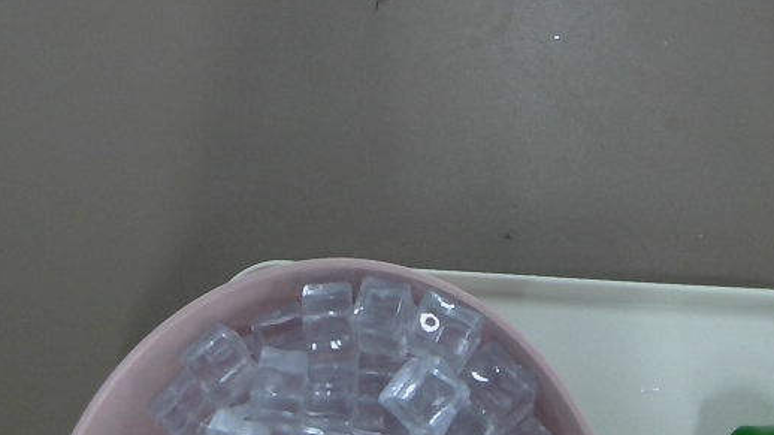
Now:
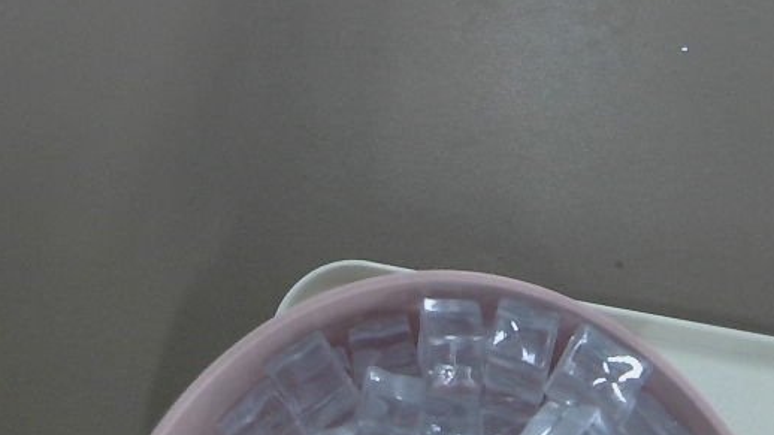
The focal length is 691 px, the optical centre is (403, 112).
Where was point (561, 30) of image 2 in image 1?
[446, 35]
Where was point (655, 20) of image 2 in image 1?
[529, 14]
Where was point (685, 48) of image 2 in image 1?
[557, 36]
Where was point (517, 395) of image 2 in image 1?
[387, 356]
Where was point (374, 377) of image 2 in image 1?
[265, 354]
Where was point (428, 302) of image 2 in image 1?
[307, 287]
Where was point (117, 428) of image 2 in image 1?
hidden
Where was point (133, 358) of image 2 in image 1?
[95, 367]
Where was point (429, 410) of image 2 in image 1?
[313, 376]
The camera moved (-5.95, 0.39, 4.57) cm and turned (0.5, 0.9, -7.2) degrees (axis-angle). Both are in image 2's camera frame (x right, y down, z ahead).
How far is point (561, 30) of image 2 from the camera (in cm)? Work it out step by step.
In image 1: (446, 35)
Lens distortion: small
Without the rotation = (446, 35) rotated by (-0.5, -0.9, 7.2) degrees = (444, 46)
Parallax in x = 444 - 561 = -117 px
Pixels from centre = 444 - 403 = 41 px
Depth = (focal length * move right - pixels from centre * move ahead) / parallax = (691 * (-5.95) - 41 * 4.57) / (-117) = (-4111.45 - 187.37) / (-117) = -4298.82 / (-117) = 36.7 cm
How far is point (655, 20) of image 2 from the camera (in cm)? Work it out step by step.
In image 1: (529, 14)
Lens distortion: small
Without the rotation = (529, 14) rotated by (-0.5, -0.9, 7.2) degrees = (529, 36)
Parallax in x = 529 - 655 = -126 px
Pixels from centre = 529 - 403 = 126 px
Depth = (focal length * move right - pixels from centre * move ahead) / parallax = (691 * (-5.95) - 126 * 4.57) / (-126) = (-4111.45 - 575.82) / (-126) = -4687.27 / (-126) = 37.2 cm
